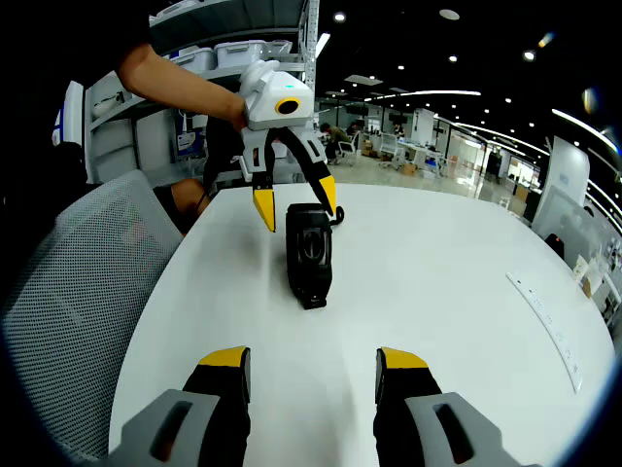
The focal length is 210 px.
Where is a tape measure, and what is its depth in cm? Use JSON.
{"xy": [308, 249], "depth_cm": 20.6}
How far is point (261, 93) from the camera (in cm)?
16.7
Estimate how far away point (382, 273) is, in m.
0.264
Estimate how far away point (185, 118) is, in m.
1.839
